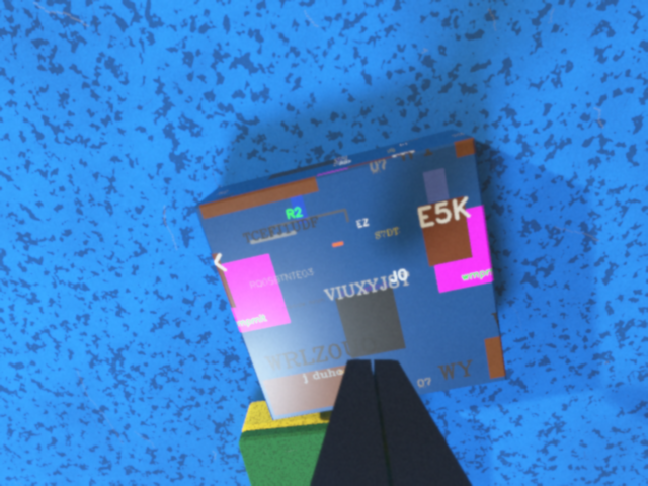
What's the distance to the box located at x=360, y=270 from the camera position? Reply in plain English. The camera's distance to the box located at x=360, y=270 comes out to 14 cm.
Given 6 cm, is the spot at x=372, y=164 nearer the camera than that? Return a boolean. false
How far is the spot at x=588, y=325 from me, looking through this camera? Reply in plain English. In this image, the depth of the spot at x=588, y=325 is roughly 18 cm.
